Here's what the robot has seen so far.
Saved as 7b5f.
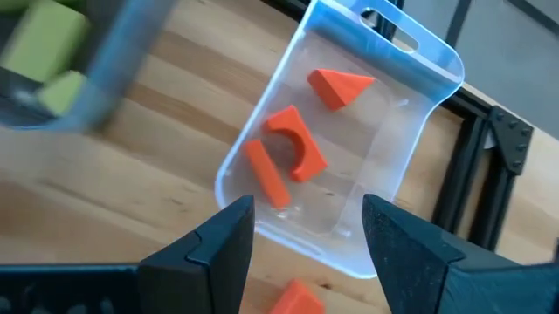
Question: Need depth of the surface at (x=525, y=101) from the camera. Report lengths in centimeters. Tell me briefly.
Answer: Close to 38.9cm.

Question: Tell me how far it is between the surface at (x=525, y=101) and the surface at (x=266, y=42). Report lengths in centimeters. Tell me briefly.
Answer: My estimate is 37.0cm.

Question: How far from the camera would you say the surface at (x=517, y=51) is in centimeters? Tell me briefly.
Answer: Depth: 40.2cm.

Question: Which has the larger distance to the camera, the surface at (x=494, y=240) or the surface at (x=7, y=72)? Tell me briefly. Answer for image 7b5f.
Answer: It's the surface at (x=494, y=240).

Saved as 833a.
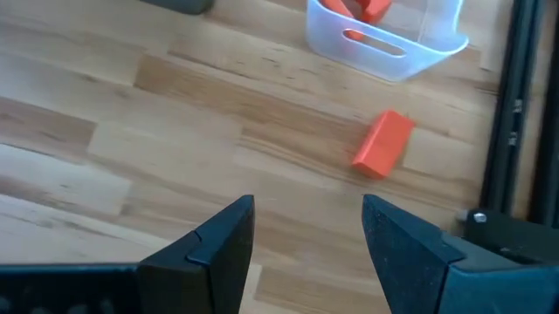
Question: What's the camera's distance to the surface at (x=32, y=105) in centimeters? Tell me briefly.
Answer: Roughly 26.8cm.

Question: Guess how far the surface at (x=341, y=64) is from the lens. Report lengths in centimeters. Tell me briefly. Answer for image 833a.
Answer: 30.0cm from the camera.

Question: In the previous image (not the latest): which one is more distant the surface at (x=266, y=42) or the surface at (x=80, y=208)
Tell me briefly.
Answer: Probably the surface at (x=266, y=42).

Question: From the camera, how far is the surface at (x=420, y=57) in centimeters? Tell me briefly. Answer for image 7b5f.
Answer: The surface at (x=420, y=57) sits about 24.8cm away.

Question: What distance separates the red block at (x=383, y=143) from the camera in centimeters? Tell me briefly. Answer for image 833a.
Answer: The red block at (x=383, y=143) sits about 26.5cm away.

